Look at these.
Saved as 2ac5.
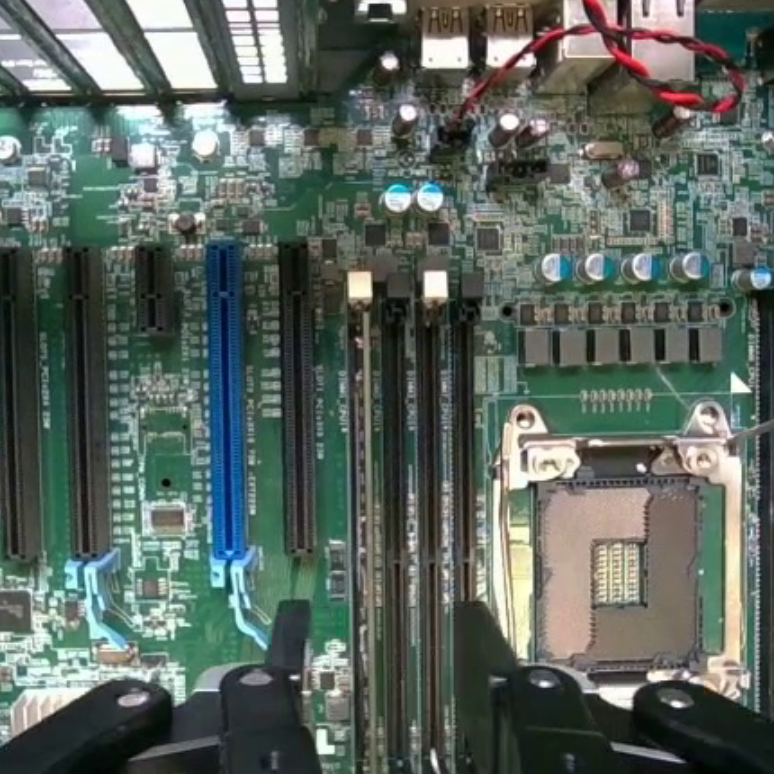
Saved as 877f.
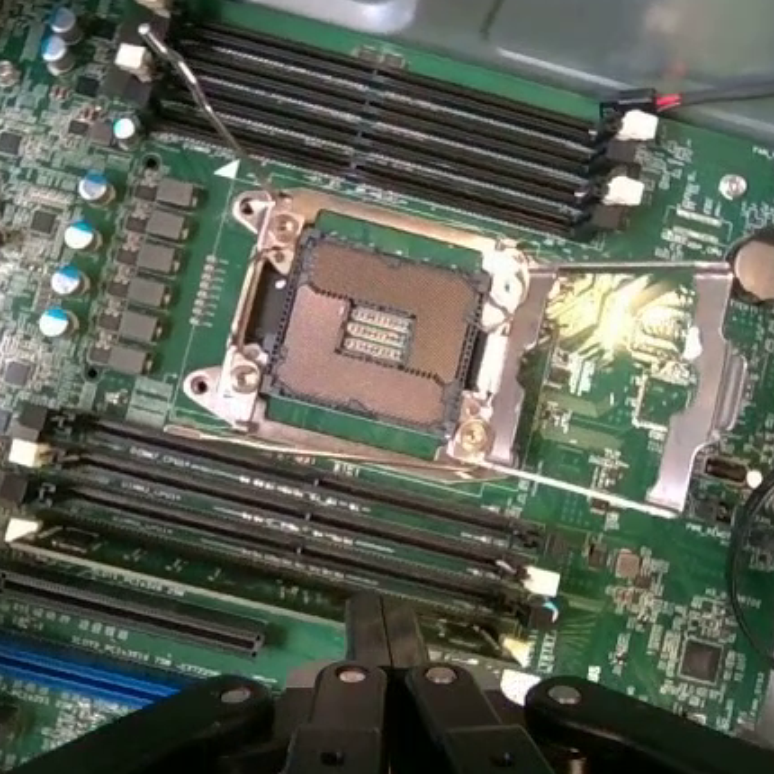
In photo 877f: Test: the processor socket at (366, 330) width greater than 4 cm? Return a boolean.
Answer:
true
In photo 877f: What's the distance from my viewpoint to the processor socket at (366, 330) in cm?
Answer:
about 21.6 cm
